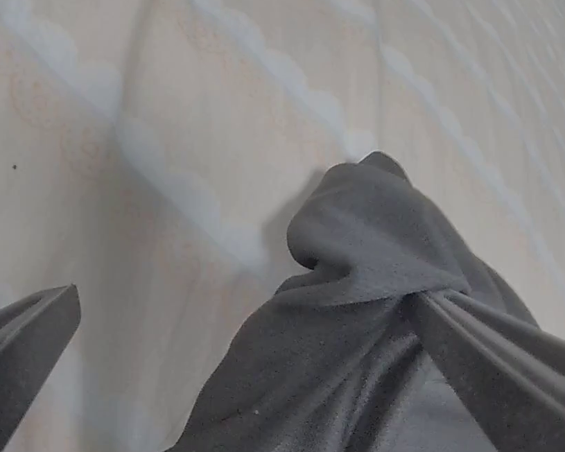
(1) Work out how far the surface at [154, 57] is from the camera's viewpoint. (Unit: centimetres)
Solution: 12.8 cm
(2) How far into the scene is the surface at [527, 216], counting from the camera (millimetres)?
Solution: 266 mm
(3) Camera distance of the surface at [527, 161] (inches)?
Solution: 11.1 in
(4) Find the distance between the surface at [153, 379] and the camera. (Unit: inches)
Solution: 4.7 in
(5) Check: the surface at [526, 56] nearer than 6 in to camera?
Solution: nope
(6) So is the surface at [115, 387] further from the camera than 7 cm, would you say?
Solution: yep
